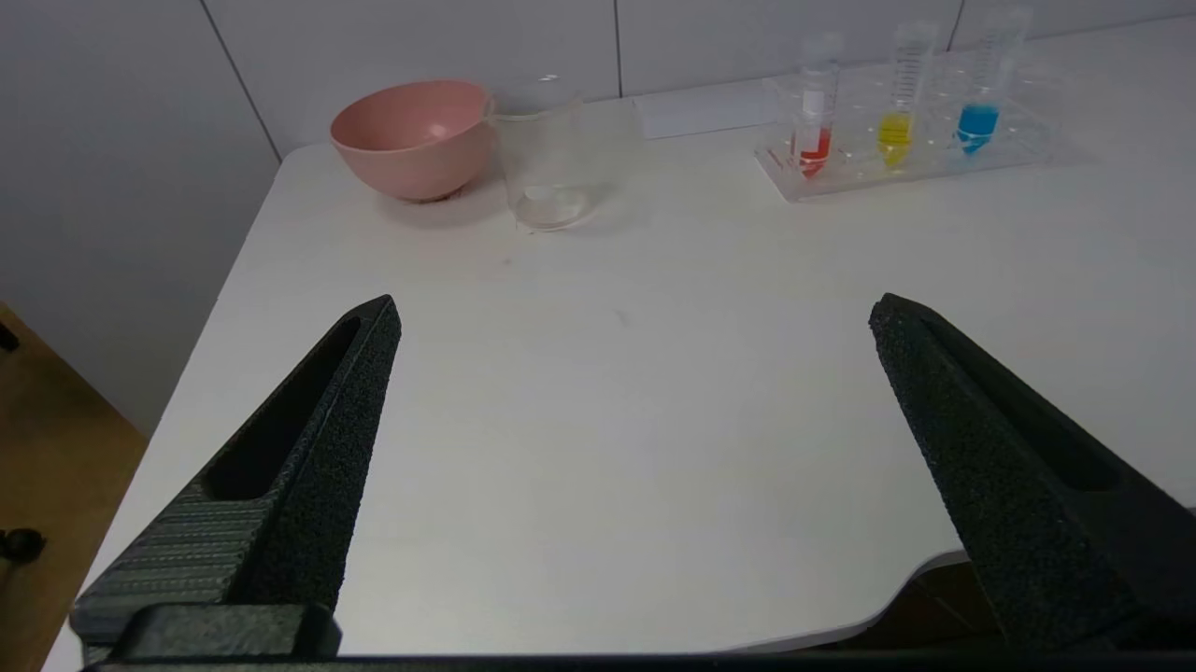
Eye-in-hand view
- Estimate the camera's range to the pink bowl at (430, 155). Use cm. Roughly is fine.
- The camera is 50 centimetres from the pink bowl at (430, 155).
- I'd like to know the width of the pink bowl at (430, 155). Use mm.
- About 128 millimetres.
